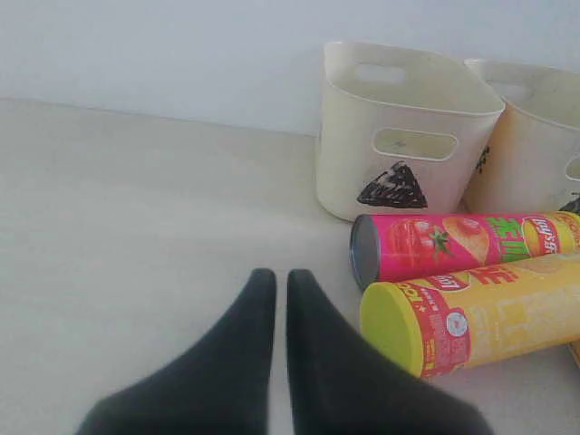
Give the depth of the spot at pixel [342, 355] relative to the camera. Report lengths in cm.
~7.2 cm
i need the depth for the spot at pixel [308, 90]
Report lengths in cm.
~63.4 cm
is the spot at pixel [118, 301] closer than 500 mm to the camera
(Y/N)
Y
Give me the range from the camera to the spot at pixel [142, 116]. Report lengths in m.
~0.652 m
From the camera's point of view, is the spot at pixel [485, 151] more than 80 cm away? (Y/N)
N
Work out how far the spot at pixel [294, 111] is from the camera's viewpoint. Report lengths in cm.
~65.2 cm
